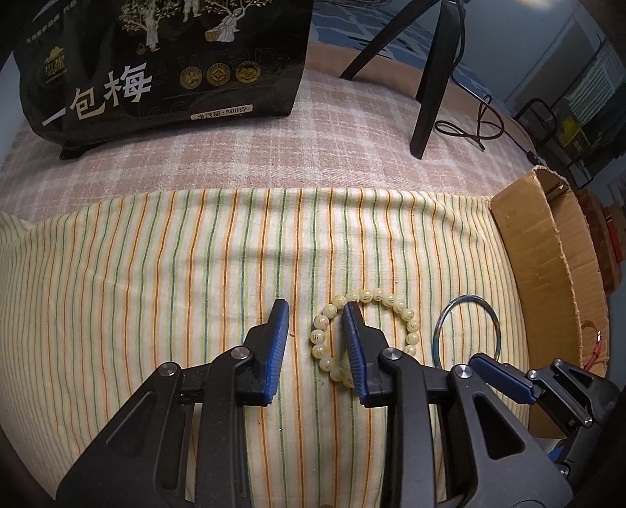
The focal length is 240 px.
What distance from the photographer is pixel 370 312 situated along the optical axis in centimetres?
12.6

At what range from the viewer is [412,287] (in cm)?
13.6

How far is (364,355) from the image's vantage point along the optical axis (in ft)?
0.266

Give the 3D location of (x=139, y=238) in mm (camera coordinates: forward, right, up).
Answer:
(111, -99, 4)

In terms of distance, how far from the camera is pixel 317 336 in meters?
0.114

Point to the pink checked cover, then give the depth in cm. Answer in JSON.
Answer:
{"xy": [313, 156], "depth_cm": 15.9}

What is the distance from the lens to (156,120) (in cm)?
13.1

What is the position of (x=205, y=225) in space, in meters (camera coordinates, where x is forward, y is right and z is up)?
(0.123, -0.059, 0.012)

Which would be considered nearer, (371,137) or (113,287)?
(113,287)

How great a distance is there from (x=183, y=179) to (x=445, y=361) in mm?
201

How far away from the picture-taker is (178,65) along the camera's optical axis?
104 millimetres

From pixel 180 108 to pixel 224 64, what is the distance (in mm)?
44

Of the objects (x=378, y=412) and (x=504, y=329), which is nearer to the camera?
(x=378, y=412)

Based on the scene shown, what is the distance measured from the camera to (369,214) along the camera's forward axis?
0.481 ft

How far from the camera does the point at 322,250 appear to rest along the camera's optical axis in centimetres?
13.2

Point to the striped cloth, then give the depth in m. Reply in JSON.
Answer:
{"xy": [157, 274], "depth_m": 0.108}

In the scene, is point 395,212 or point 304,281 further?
point 395,212

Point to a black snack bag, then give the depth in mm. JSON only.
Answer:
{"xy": [164, 67], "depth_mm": 100}

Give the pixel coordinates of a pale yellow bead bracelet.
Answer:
(395,304)

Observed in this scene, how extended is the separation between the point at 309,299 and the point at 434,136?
8.37 inches

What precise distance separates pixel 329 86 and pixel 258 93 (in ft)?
0.321
